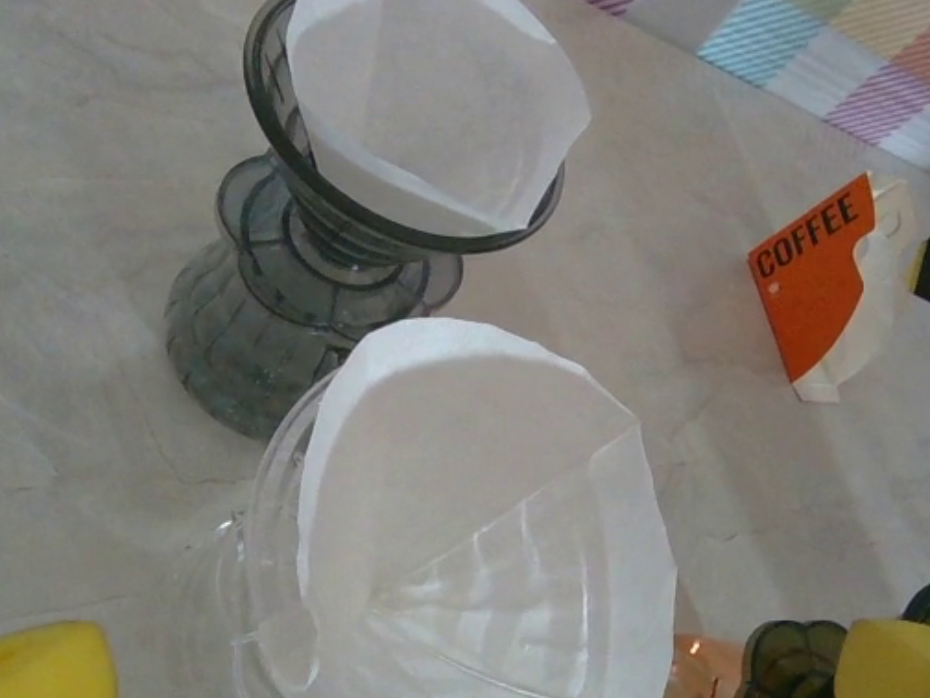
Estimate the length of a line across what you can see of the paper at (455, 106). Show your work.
Real size ≈ 8.4 cm
Opposite edges: (296, 11), (557, 168)
Apparent size = sqrt((557 - 296)^2 + (168 - 11)^2) = 305 px
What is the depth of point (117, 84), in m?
0.375
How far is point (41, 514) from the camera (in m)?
0.282
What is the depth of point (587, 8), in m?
0.623
